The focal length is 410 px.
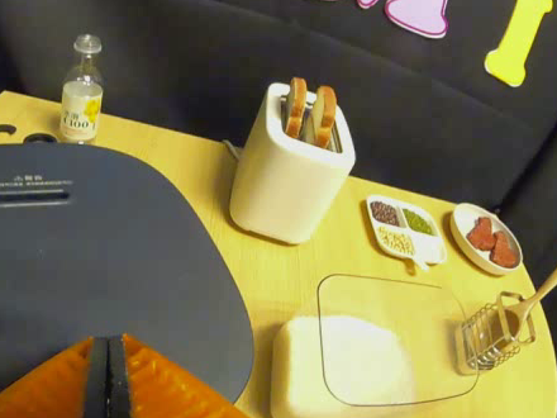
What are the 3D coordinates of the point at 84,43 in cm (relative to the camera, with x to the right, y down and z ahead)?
(-25.5, -26.2, 46.8)

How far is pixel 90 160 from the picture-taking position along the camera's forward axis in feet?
0.742

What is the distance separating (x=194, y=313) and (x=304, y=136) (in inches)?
15.42

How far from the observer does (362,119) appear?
2.569ft

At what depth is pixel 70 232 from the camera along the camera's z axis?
18.4 cm

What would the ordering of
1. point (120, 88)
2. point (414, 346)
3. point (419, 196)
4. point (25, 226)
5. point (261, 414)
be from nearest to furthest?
1. point (25, 226)
2. point (261, 414)
3. point (414, 346)
4. point (120, 88)
5. point (419, 196)

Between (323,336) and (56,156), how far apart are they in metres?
0.347

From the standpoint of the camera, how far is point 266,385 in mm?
388

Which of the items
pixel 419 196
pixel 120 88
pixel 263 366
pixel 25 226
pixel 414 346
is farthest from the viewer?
pixel 419 196

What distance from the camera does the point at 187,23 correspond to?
59.5cm

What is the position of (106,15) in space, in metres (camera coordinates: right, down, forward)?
(-0.260, -0.363, 0.551)

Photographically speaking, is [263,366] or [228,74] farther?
[228,74]

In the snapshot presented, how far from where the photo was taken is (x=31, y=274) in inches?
6.21

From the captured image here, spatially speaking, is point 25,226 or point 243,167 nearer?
point 25,226

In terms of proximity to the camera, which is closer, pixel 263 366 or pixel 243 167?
pixel 263 366

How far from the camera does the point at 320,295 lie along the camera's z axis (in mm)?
518

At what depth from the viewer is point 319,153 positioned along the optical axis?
48.0 cm

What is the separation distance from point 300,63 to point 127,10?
0.319 metres

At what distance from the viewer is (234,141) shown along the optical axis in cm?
75.6

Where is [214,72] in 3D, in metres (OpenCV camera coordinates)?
(-0.100, -0.265, 0.661)

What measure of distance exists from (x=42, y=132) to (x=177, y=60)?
0.272m

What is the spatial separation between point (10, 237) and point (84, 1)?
56.7cm

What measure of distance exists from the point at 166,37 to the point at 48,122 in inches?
10.36
